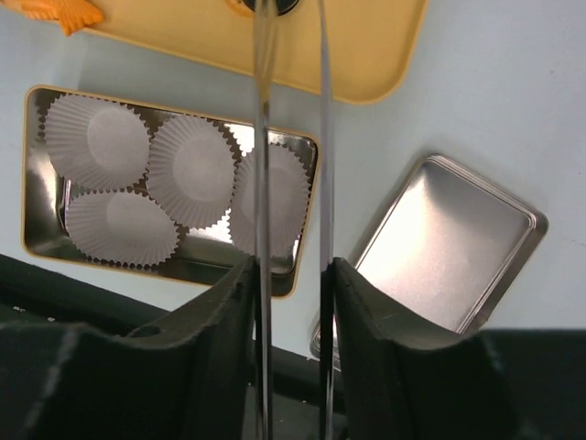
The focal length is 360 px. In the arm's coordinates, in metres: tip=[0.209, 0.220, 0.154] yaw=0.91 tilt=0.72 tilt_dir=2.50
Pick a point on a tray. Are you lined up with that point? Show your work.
Tray: pixel (206, 254)
Spot straight below the gripper: (298, 221)
Error right in the picture ≈ -0.072 m
Error up in the picture ≈ -0.028 m
Picture right, in the arm's axes = (cos(yaw), sin(yaw)) = (cos(0.91), sin(0.91)) = (0.614, 0.790)
Picture up, in the arm's axes = (-sin(yaw), cos(yaw)) = (-0.790, 0.614)
Move = error right × picture right + error up × picture up = -0.072 × (0.614, 0.790) + (-0.028) × (-0.790, 0.614) = (-0.022, -0.074) m
Target = tip + move = (0.209, 0.220) + (-0.022, -0.074) = (0.187, 0.146) m
Length of the move = √((-0.022)² + (-0.074)²) = 0.077 m
Lined up (within 0.02 m)? 0.077 ≥ 0.02, so no
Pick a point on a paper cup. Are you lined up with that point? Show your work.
Paper cup: pixel (96, 139)
Spot straight below the gripper: (298, 221)
Error right in the picture ≈ -0.151 m
Error up in the picture ≈ 0.060 m
Picture right, in the arm's axes = (cos(yaw), sin(yaw)) = (cos(0.91), sin(0.91)) = (0.614, 0.790)
Picture up, in the arm's axes = (-sin(yaw), cos(yaw)) = (-0.790, 0.614)
Move = error right × picture right + error up × picture up = -0.151 × (0.614, 0.790) + 0.060 × (-0.790, 0.614) = (-0.140, -0.082) m
Target = tip + move = (0.209, 0.220) + (-0.140, -0.082) = (0.069, 0.138) m
Length of the move = √((-0.140)² + (-0.082)²) = 0.162 m
Lined up (within 0.02 m)? 0.162 ≥ 0.02, so no
